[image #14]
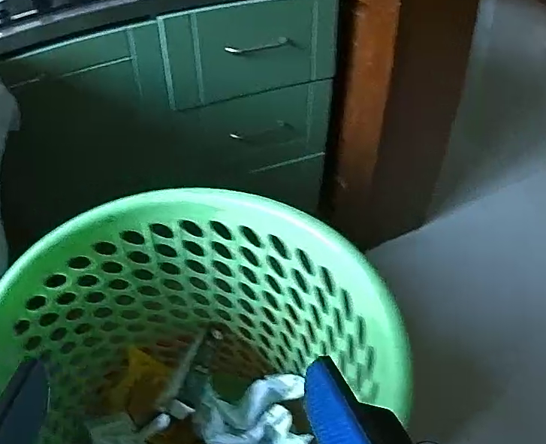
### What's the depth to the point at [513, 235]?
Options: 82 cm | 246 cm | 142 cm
142 cm

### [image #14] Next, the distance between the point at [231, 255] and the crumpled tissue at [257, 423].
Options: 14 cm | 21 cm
14 cm

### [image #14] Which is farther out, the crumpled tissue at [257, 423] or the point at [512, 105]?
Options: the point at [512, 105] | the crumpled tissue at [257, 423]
the point at [512, 105]

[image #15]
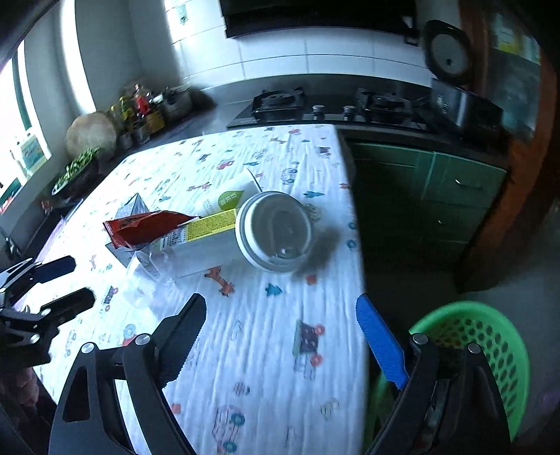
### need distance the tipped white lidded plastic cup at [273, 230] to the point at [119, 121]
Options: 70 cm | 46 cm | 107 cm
107 cm

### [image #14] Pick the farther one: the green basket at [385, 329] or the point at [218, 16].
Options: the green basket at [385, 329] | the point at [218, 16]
the point at [218, 16]

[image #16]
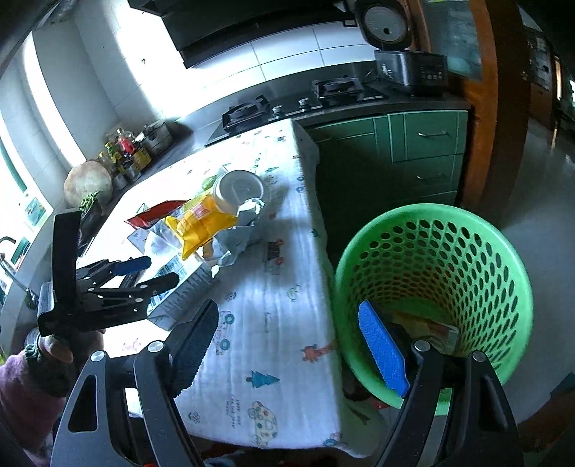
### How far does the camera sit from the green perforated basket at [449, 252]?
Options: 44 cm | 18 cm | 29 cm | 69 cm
29 cm

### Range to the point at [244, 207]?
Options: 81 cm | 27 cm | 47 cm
27 cm

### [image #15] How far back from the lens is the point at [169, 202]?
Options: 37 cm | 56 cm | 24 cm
37 cm

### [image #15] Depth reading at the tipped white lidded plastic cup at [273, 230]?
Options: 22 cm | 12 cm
22 cm

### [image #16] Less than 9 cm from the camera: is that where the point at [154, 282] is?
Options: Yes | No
No

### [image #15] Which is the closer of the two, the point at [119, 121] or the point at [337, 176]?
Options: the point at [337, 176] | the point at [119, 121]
the point at [337, 176]

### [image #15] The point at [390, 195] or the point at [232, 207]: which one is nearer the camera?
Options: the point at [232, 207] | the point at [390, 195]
the point at [232, 207]

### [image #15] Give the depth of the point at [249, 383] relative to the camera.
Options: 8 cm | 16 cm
16 cm

